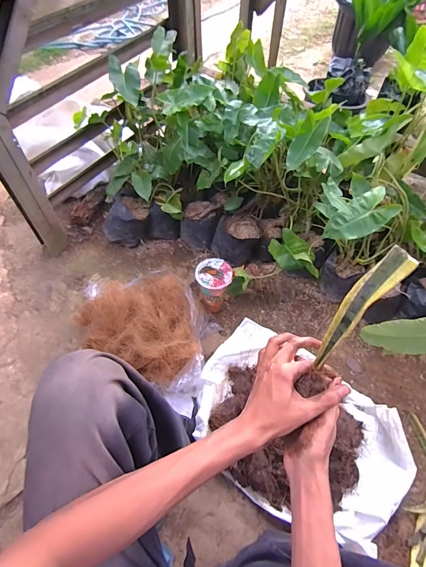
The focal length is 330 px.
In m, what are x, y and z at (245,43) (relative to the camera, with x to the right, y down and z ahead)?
(0.090, -0.675, 0.919)

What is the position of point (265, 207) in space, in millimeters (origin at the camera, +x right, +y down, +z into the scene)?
(155, -223, 966)

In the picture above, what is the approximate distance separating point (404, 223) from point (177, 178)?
649 millimetres

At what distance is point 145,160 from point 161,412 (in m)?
0.723

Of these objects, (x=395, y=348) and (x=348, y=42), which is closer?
(x=395, y=348)

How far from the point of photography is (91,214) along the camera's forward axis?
109.7 centimetres

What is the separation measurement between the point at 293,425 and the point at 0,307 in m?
0.929

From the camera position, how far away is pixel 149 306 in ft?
2.455

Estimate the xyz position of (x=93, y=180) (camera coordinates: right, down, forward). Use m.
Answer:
(-0.404, -0.351, 1.109)

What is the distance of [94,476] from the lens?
0.361m

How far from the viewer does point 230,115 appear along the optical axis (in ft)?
2.540

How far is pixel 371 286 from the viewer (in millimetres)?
353

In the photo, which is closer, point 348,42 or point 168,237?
point 168,237

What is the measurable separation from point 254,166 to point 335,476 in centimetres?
67.9

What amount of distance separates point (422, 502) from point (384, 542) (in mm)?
118

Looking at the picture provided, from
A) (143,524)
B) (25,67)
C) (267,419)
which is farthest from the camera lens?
(25,67)

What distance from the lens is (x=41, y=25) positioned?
27.69 inches

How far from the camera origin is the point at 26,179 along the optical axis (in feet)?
2.682

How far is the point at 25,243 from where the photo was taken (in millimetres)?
1081

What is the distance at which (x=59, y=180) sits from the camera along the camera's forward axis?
1.096 meters

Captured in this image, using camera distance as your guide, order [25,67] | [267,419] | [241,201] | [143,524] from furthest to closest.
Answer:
1. [25,67]
2. [241,201]
3. [267,419]
4. [143,524]

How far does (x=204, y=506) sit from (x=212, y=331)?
39.5 cm

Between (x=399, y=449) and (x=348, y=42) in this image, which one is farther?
(x=348, y=42)
